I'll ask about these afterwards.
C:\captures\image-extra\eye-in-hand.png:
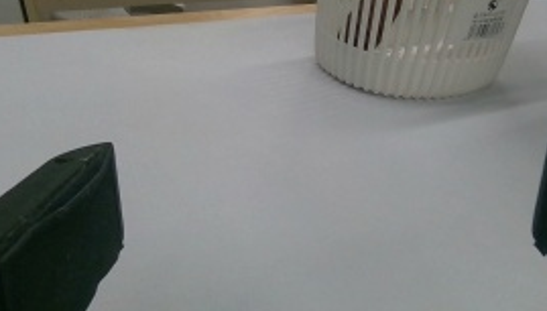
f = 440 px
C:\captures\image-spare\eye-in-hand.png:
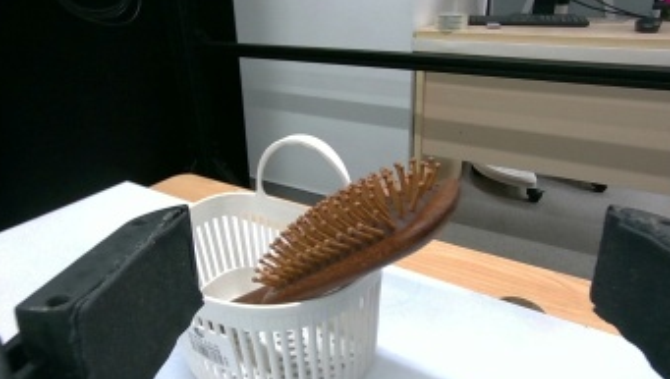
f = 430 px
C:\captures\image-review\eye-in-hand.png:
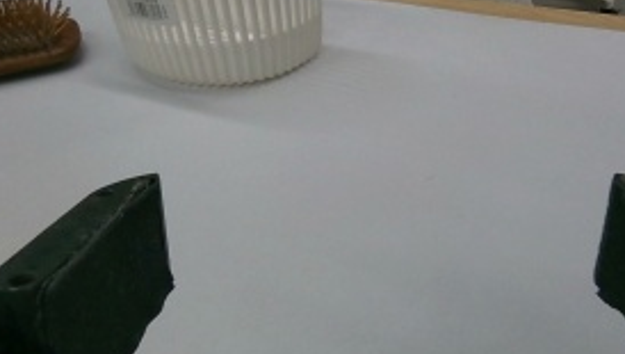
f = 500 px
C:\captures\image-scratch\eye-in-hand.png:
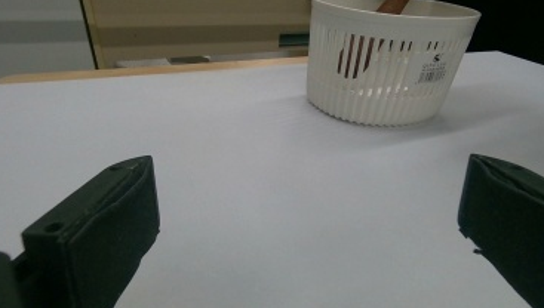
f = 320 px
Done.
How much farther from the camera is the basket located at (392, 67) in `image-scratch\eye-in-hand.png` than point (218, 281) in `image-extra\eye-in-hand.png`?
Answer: 0.096 m
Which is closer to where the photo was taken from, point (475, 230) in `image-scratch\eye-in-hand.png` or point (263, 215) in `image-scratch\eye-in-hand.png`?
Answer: Point (475, 230) in `image-scratch\eye-in-hand.png`
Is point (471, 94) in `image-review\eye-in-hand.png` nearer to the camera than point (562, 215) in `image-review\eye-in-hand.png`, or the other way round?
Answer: Point (562, 215) in `image-review\eye-in-hand.png`
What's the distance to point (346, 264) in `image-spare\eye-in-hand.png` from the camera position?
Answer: 0.205 m
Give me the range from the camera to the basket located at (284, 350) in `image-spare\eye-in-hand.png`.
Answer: 0.240 m
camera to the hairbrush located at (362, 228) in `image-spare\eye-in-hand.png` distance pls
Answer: 0.198 m
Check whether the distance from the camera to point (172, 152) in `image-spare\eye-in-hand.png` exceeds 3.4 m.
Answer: No
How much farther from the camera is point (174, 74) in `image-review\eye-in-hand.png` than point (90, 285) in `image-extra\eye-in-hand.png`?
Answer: 0.243 m
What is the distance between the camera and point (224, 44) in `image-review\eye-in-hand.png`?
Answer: 0.302 m
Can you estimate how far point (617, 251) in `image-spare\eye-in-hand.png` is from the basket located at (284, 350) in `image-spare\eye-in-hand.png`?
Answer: 0.195 m
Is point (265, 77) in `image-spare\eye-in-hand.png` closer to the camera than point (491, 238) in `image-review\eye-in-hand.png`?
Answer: No
